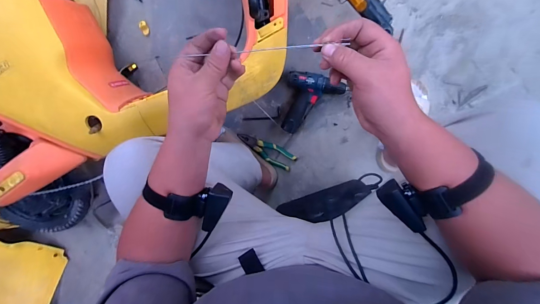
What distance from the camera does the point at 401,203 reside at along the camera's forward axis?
1.099ft

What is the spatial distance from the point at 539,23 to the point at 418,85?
1.259 ft

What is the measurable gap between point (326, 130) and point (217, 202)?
0.587 meters

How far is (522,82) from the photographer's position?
803 millimetres

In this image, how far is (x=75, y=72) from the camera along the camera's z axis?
666mm

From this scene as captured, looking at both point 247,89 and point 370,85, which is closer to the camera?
point 370,85

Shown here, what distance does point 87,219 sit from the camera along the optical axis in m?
1.020

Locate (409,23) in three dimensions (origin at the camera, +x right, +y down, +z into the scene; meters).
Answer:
(0.428, -0.395, 0.815)

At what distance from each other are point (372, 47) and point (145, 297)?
1.253ft

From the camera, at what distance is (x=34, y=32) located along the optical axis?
0.611 m

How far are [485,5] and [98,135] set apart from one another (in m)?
1.171

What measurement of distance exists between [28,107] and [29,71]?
9.7 centimetres

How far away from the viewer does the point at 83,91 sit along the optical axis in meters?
0.648

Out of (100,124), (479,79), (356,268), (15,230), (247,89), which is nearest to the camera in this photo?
(356,268)

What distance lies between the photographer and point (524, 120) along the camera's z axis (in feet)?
1.101

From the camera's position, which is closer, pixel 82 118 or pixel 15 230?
pixel 82 118

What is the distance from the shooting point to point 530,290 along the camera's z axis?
258mm

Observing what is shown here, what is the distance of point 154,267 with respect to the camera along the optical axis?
0.362 m

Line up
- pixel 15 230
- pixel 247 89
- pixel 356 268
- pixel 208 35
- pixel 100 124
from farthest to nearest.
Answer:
pixel 15 230 → pixel 100 124 → pixel 247 89 → pixel 356 268 → pixel 208 35

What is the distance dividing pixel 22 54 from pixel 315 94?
0.755m

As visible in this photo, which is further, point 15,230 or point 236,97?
point 15,230

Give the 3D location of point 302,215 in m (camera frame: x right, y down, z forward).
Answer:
(0.089, 0.174, 0.727)

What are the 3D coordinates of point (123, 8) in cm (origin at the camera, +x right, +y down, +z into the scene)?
(-50.6, -49.6, 91.4)
